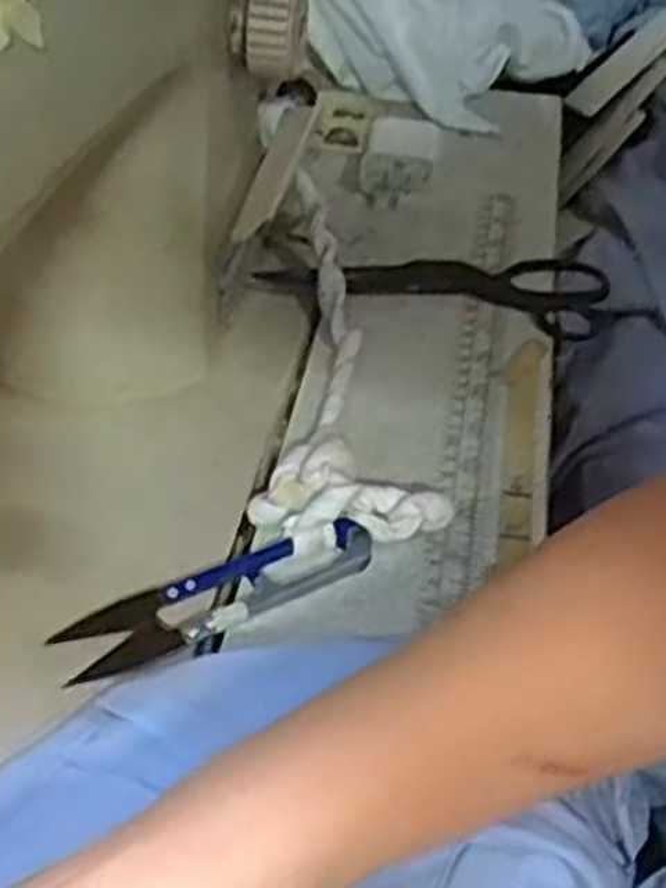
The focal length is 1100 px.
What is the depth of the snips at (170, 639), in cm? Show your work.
Opposite edges: (63, 686), (370, 552)
True size across the view ≈ 12.2 cm
Size in the image = √((370 - 63)² + (686 - 552)²) = 335 px
Distance from the camera = focal length · true size / size in the image = 1100 · 12.2 / 335 = 40.1 cm
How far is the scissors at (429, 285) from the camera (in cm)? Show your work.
Opposite edges: (251, 276), (594, 332)
True size across the view ≈ 17.6 cm
Size in the image = √((594 - 251)² + (332 - 276)²) = 348 px
Distance from the camera = focal length · true size / size in the image = 1100 · 17.6 / 348 = 55.6 cm
